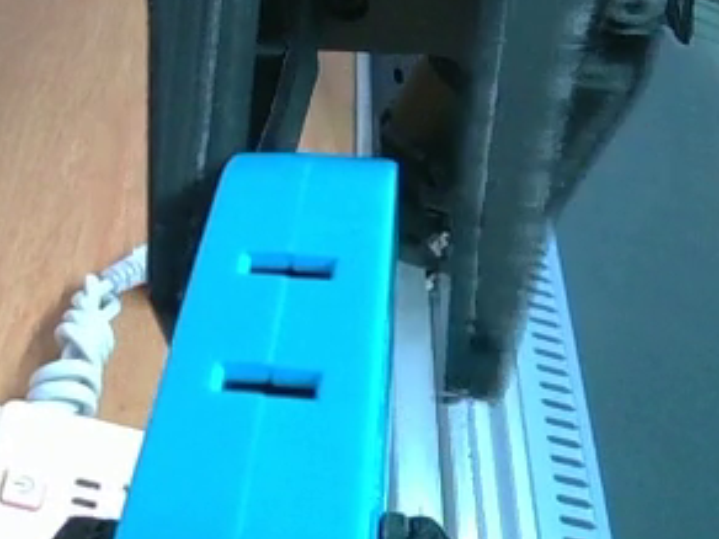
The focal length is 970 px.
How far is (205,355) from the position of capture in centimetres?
7.9

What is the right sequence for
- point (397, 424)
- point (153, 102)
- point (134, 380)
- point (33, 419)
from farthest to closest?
point (397, 424) → point (134, 380) → point (33, 419) → point (153, 102)

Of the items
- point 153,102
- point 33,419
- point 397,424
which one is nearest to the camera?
point 153,102

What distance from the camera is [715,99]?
809 millimetres

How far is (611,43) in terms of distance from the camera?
0.135 m

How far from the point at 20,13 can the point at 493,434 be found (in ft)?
1.173

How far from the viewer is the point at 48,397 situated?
0.375 metres

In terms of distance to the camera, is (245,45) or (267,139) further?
(267,139)

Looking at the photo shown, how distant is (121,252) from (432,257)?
0.175 m

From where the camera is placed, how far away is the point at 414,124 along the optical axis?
575 millimetres

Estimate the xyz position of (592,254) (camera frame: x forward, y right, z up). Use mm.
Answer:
(613, 141, 10)

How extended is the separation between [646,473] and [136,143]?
0.319 metres

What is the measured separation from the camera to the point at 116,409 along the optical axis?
413 millimetres

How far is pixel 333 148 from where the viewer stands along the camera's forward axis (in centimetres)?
58.5

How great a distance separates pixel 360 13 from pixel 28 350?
12.01 inches

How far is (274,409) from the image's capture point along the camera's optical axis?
75mm

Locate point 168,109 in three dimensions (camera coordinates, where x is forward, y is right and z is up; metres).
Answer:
(0.096, -0.019, 0.016)

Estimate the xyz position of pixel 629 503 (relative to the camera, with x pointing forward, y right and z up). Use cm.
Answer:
(49.9, 13.2, -11.5)

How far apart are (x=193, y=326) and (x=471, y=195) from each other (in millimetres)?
28

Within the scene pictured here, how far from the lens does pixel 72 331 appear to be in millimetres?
397

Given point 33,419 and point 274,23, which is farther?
point 33,419

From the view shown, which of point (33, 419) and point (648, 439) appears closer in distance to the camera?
point (33, 419)
